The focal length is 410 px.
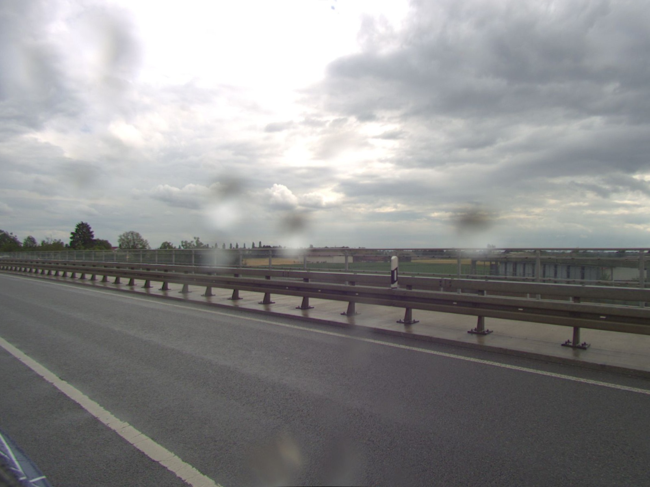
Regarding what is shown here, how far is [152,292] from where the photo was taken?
42.4 ft

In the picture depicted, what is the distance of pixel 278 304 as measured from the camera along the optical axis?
9.60m

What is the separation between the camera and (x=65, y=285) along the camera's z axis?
54.1 ft

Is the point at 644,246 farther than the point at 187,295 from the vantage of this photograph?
No

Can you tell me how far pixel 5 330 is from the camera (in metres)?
7.48

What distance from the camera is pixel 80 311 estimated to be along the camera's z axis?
9538 millimetres

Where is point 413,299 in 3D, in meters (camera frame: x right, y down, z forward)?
(1.54, 0.94, 7.02)

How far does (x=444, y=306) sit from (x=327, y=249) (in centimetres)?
672

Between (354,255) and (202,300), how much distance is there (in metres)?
4.53

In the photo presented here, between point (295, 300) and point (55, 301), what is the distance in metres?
7.05

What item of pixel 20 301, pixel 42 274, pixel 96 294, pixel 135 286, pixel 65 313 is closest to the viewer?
pixel 65 313

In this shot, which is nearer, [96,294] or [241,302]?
[241,302]

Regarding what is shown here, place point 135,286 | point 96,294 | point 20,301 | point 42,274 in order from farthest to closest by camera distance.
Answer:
point 42,274 → point 135,286 → point 96,294 → point 20,301

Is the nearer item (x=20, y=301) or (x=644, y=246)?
(x=644, y=246)

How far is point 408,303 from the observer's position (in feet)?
23.0

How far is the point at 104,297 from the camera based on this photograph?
40.7 feet

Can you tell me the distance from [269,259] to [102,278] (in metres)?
10.0

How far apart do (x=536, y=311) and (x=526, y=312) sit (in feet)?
0.39

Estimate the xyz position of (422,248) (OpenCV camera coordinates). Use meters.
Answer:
(2.57, 0.14, 10.70)

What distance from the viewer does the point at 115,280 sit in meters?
16.2

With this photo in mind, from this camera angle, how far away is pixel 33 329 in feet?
24.9

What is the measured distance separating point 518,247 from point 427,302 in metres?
3.60

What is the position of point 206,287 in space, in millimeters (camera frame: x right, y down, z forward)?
(-3403, 1244, 11664)
